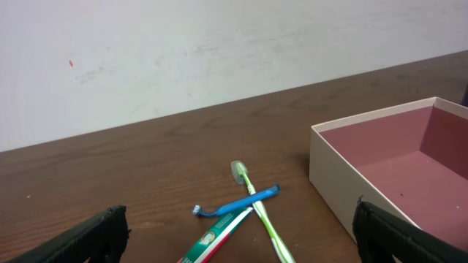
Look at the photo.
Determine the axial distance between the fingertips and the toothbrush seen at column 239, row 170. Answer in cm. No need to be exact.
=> 23 cm.
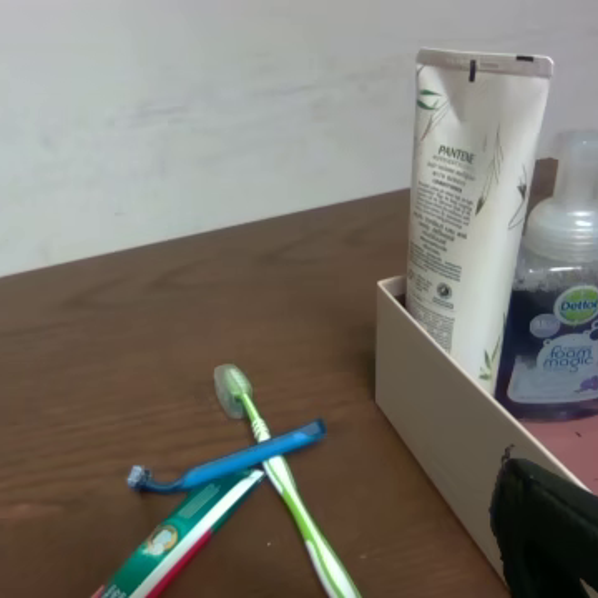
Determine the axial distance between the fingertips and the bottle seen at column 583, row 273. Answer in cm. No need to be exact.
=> 18 cm.
